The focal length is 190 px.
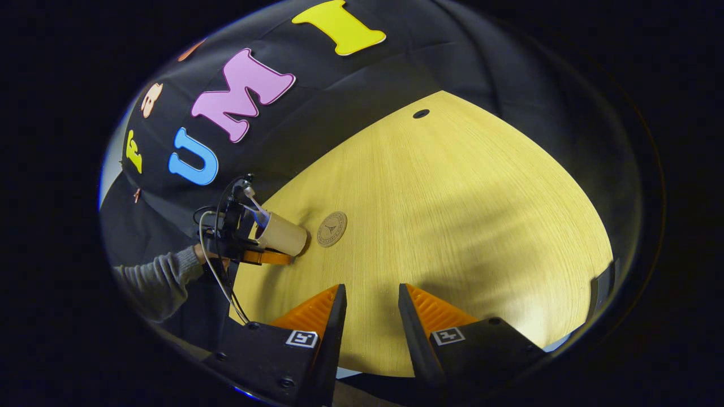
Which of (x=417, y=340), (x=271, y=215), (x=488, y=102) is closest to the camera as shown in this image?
(x=417, y=340)

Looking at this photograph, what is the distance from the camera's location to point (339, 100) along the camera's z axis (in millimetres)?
501

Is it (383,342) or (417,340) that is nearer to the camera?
(417,340)

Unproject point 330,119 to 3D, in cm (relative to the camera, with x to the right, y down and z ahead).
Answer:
(-11.5, -35.8, 56.6)

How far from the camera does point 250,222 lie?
0.964 meters

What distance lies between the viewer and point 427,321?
0.084m

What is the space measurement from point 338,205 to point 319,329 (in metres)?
0.356

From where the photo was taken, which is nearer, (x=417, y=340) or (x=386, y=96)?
(x=417, y=340)

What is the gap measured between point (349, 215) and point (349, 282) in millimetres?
158

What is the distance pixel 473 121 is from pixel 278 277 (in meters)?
0.628

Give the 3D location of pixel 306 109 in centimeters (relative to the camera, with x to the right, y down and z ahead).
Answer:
(-19.4, -38.3, 51.5)

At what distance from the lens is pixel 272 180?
783 mm

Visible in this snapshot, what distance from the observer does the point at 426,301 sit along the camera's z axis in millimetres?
108

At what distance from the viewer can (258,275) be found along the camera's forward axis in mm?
510

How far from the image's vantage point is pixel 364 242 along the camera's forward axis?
30.2 centimetres

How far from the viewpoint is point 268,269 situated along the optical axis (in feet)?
1.575

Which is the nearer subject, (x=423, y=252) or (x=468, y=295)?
(x=468, y=295)

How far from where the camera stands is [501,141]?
0.724 feet

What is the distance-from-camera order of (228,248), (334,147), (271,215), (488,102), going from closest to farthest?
(228,248) < (271,215) < (488,102) < (334,147)

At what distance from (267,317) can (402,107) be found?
0.842 metres

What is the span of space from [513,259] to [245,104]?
2.605 feet

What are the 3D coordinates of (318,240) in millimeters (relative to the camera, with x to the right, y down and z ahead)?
(-99, 80, 388)

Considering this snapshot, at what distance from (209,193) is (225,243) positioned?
763 mm
